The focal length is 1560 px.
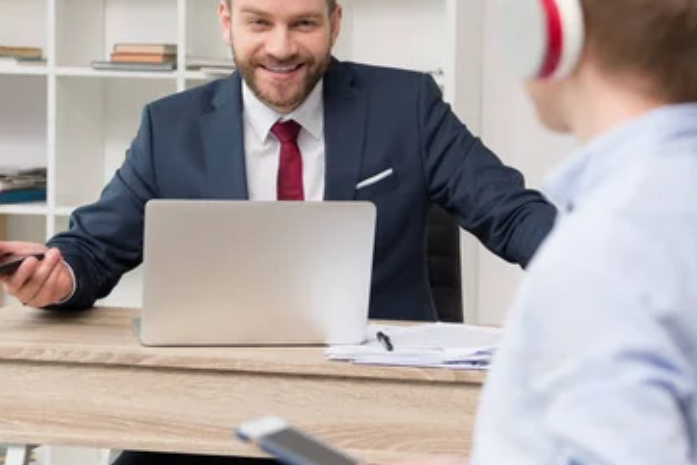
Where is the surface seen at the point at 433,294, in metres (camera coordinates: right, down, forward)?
(0.17, 0.12, 3.05)

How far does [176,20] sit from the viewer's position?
4706 mm

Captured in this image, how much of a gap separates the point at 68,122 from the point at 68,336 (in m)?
2.35

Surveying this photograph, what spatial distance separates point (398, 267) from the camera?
9.29 ft

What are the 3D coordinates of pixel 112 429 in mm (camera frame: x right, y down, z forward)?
(-329, 275, 2190)

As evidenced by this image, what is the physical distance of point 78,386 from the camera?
7.20 feet

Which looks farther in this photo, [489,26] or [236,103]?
[489,26]

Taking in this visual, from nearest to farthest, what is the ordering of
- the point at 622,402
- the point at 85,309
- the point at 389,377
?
the point at 622,402
the point at 389,377
the point at 85,309

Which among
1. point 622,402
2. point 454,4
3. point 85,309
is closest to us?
point 622,402

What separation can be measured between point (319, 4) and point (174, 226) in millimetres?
730

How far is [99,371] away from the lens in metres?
2.19

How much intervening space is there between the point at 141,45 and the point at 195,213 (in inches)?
91.7

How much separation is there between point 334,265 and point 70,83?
99.2 inches

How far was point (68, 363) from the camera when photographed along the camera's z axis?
2.19 metres

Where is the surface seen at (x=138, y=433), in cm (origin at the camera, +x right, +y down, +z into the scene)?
(-29, 28, 219)

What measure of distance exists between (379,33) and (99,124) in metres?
0.90

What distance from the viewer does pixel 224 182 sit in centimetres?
277

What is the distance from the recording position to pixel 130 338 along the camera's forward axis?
2.30 meters

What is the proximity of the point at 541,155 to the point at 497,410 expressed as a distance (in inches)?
137

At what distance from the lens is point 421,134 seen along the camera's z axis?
287 cm

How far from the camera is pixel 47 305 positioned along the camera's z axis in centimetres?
250

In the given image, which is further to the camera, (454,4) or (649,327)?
(454,4)

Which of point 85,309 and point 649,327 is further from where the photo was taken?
point 85,309
